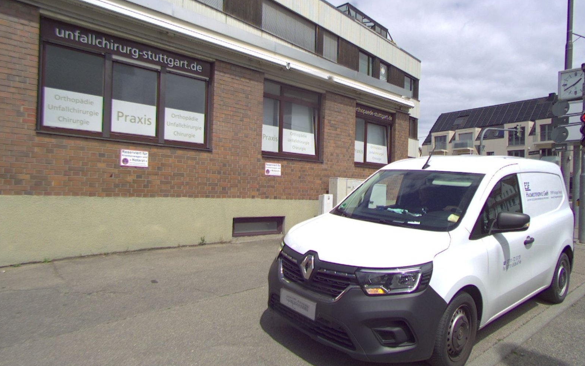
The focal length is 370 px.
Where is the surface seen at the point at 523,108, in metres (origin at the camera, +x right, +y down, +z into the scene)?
(30.47, -9.42, 48.00)

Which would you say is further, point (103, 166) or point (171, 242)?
point (171, 242)

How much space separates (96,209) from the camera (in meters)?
6.35

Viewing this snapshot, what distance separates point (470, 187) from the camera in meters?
3.49

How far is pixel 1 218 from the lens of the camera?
553cm

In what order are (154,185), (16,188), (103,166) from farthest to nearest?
(154,185)
(103,166)
(16,188)

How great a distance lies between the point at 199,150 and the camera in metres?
7.53

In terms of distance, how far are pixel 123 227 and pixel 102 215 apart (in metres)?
0.42

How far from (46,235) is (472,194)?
6.13 metres

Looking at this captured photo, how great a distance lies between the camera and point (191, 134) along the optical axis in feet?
25.0

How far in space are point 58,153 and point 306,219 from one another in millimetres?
4502

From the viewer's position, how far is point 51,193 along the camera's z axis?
5920 mm

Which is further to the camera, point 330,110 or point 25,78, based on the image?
point 330,110

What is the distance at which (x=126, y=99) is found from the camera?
6758 mm

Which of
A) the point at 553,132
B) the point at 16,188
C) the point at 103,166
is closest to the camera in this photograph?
the point at 16,188

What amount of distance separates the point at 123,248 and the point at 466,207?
225 inches

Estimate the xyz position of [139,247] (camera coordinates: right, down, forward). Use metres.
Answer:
(-2.79, 1.13, 6.78)

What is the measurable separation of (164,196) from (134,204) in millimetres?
560

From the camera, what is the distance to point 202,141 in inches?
305

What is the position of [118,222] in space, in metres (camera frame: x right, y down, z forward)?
(-3.06, 0.68, 6.56)

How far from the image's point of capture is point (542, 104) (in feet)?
152

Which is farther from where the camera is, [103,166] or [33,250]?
[103,166]

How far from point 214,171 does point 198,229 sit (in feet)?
3.86
